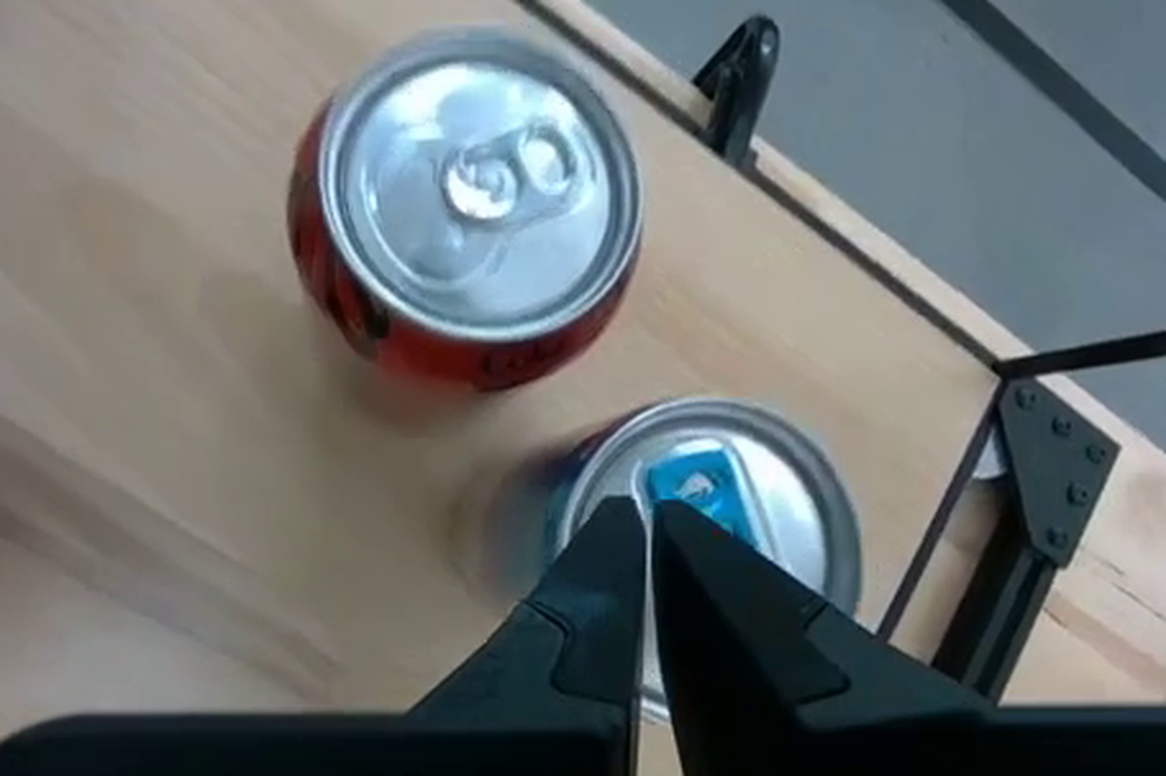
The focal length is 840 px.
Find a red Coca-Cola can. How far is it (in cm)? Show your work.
Location: (467, 177)
Endpoints: (359, 76), (580, 349)
Size in pixels = √((580 − 359)² + (349 − 76)²) = 351 px
Actual size ≈ 5.8 cm
Depth = focal length × actual size / size in pixels = 840 × 5.8 / 351 = 13.9 cm
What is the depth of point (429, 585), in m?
0.25
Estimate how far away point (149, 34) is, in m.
0.24
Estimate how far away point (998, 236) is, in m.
1.38
